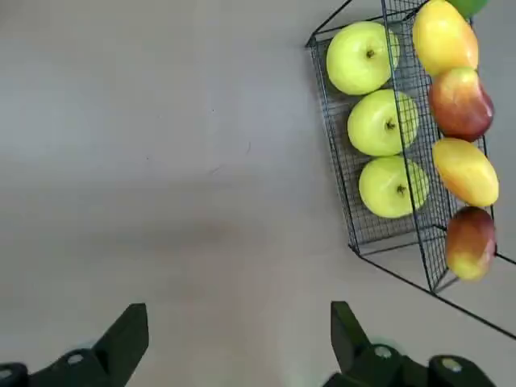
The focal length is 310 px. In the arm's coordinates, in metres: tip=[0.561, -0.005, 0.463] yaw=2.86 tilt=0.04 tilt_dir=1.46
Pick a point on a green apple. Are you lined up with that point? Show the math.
Green apple: at (357, 56)
Spot straight below the gripper: (254, 187)
Error right in the picture ≈ 0.159 m
Error up in the picture ≈ 0.213 m
Picture right, in the arm's axes = (cos(yaw), sin(yaw)) = (cos(2.86), sin(2.86)) = (-0.961, 0.278)
Picture up, in the arm's axes = (-sin(yaw), cos(yaw)) = (-0.278, -0.961)
Move = error right × picture right + error up × picture up = 0.159 × (-0.961, 0.278) + 0.213 × (-0.278, -0.961) = (-0.212, -0.160) m
New position = tip + move = (0.561, -0.005) + (-0.212, -0.160) = (0.349, -0.165) m
Distance to move = √((-0.212)² + (-0.160)²) = 0.266 m
Lined up (within 0.02 m)? 0.266 ≥ 0.02, so no
